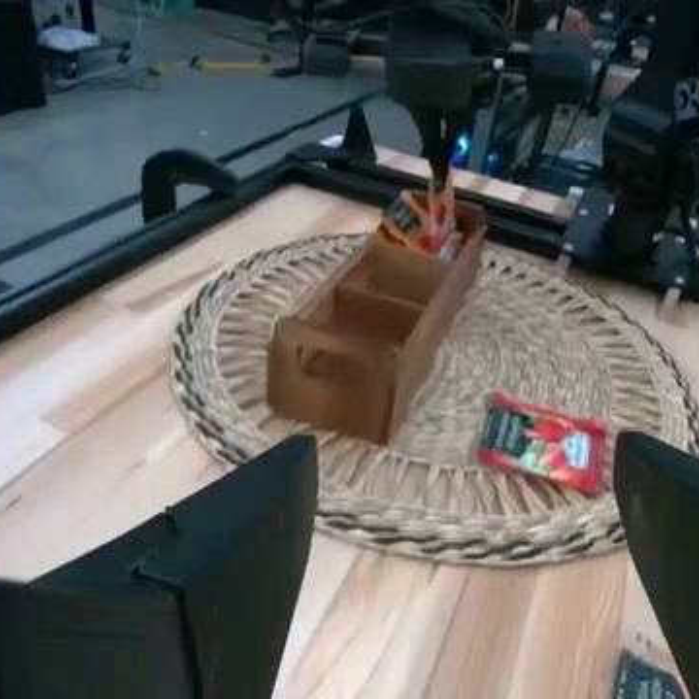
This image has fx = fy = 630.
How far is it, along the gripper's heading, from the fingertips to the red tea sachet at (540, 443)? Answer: About 25.0cm
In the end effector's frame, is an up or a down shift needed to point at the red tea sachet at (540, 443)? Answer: Down
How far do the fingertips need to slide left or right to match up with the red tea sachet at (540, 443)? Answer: Right 6.7cm
